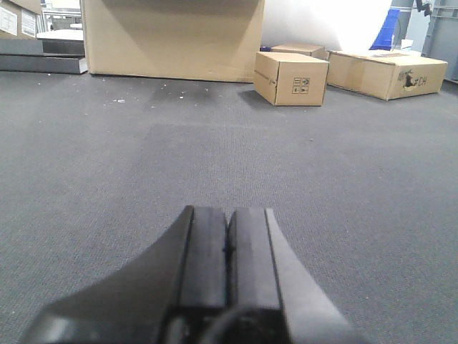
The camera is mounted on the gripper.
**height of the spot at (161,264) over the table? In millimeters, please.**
147 millimeters

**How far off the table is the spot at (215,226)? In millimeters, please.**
144 millimeters

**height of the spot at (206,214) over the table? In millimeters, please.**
143 millimeters

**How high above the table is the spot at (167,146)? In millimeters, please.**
0 millimeters

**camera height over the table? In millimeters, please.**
205 millimeters

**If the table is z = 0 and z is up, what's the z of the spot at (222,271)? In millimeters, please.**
144 millimeters

